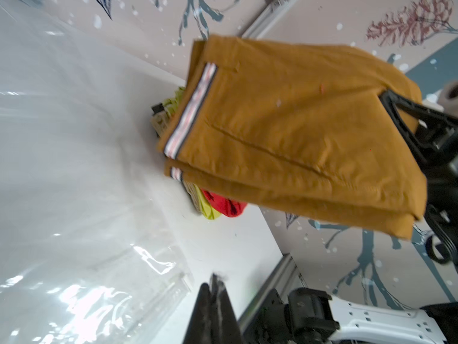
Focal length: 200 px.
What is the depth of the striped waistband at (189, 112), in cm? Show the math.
Physical span ≈ 12.9 cm
Edges: (168, 156), (214, 63)
Span in pixels = √((214 − 168)² + (156 − 63)²) = 104 px
Distance = focal length × physical span ÷ span in pixels = 200 × 12.9 ÷ 104 = 24.8 cm
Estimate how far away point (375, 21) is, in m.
0.57
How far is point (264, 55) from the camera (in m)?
0.26
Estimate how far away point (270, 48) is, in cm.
26.3
